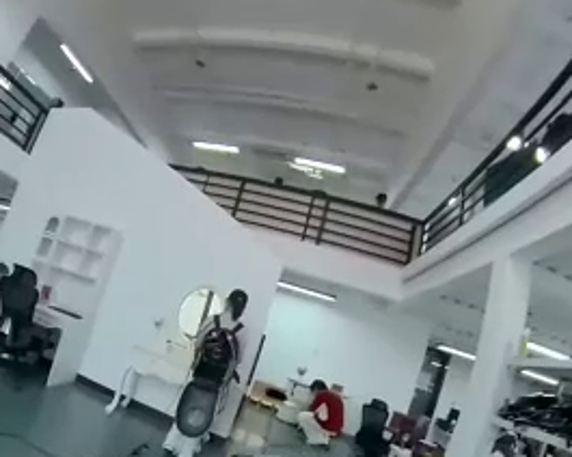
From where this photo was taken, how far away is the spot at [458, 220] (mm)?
roughly 4485 mm

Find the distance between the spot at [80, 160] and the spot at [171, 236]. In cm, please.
roughly 175.0 cm

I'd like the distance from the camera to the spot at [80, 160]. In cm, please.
roughly 378.0 cm

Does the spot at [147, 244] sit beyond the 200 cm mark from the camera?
yes

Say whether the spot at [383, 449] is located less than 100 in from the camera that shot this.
no

